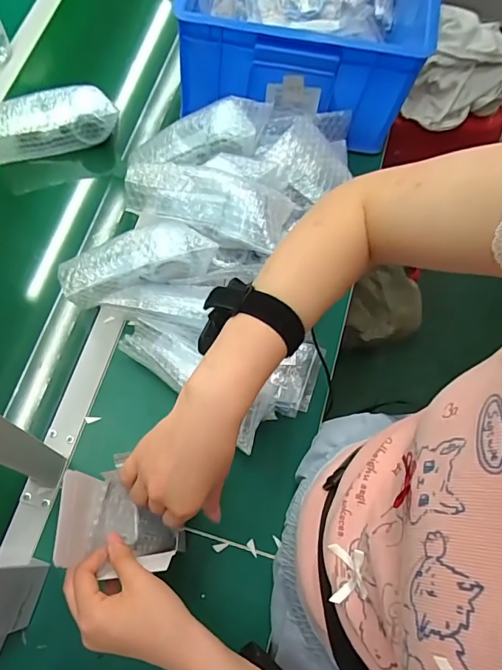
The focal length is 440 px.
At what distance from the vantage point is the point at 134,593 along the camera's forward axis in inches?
11.38

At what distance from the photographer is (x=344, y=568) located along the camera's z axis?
0.328 m

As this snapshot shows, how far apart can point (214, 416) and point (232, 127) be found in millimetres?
445

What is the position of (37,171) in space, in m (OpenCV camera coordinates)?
(-0.381, -0.276, 0.773)

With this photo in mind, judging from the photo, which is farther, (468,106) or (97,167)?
(468,106)

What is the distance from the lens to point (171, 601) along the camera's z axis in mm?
295

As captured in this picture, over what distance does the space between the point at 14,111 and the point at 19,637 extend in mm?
733

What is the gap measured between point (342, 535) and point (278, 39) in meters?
0.621

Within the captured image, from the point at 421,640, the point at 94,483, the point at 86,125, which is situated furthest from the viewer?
the point at 86,125

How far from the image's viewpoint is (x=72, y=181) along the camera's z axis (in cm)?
78.2

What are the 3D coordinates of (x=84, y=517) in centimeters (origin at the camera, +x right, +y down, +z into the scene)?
(-13.5, 14.8, 32.0)

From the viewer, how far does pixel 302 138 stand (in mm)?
632

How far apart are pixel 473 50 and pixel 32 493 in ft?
3.810

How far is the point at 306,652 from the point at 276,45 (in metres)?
0.732

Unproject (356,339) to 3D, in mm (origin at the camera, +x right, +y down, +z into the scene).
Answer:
(306, 35, 1436)

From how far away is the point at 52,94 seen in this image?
2.318 ft

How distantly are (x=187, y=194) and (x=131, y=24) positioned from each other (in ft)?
2.496

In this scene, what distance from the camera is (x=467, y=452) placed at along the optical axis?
0.768 feet

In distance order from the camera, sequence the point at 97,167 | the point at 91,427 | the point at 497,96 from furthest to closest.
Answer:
1. the point at 497,96
2. the point at 97,167
3. the point at 91,427

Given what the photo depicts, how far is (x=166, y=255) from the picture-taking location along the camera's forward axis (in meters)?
0.562

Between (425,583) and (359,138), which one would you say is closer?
(425,583)

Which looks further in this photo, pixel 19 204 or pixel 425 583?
pixel 19 204

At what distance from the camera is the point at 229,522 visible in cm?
51.7
